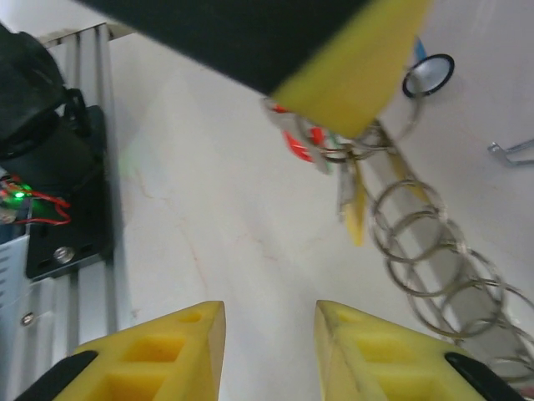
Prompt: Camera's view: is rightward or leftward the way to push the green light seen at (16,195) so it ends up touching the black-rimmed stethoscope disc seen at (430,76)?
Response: rightward

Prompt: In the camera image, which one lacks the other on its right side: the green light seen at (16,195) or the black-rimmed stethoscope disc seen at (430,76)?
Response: the black-rimmed stethoscope disc

